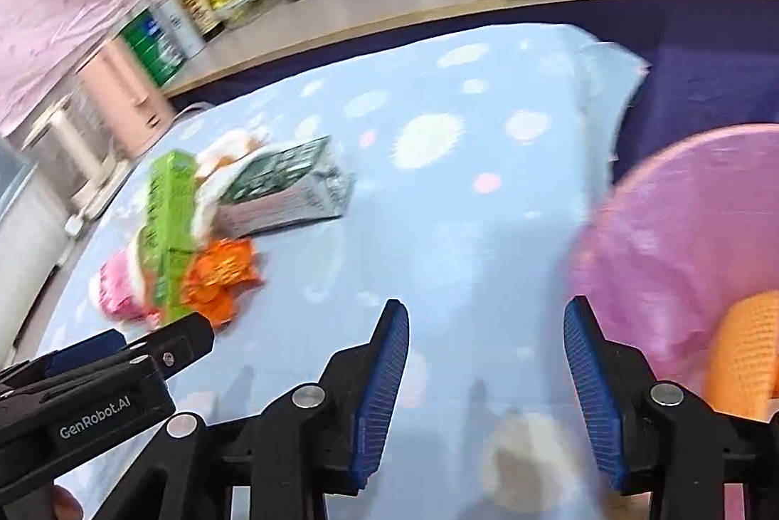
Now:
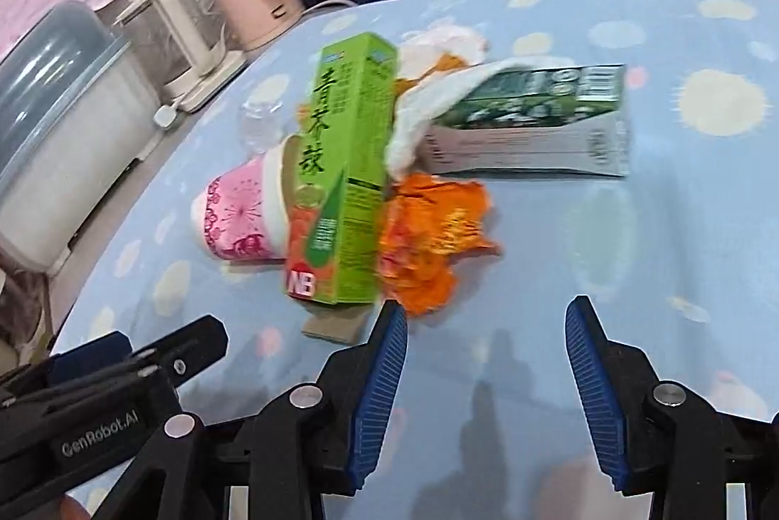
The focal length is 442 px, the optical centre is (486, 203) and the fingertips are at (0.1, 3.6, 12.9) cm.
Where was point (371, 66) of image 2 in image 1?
[175, 173]
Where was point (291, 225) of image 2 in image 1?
[145, 285]
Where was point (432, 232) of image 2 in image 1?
[211, 273]
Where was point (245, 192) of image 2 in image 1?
[120, 269]
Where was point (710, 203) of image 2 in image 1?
[397, 221]
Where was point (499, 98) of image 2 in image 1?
[251, 179]
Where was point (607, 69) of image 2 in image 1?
[316, 142]
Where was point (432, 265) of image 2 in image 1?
[210, 293]
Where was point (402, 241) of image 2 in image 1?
[194, 282]
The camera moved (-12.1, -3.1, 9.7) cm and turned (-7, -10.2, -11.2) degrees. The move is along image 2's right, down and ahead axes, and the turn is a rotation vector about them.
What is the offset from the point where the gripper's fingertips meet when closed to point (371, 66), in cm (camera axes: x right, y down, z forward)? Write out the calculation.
Same point in image 1: (175, 173)
Lens distortion: too large to triangulate
Estimated depth ~ 22.7 cm
Right of the camera ~ -6.3 cm
Down from the camera ~ -7.4 cm
From the fingertips = (right, down, depth) - fingertips = (-6.3, -7.4, 22.7) - (0.1, 3.6, 12.9) = (-6.4, -11.0, 9.8) cm
Between the fingers? no
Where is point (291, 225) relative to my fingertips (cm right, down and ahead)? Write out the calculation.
Same point in image 1: (145, 285)
Lens distortion: too large to triangulate
Estimated depth ~ 22.2 cm
Right of the camera ~ -10.5 cm
Down from the camera ~ 1.2 cm
From the fingertips = (right, down, depth) - fingertips = (-10.5, 1.2, 22.2) - (0.1, 3.6, 12.9) = (-10.6, -2.4, 9.3) cm
Between the fingers? no
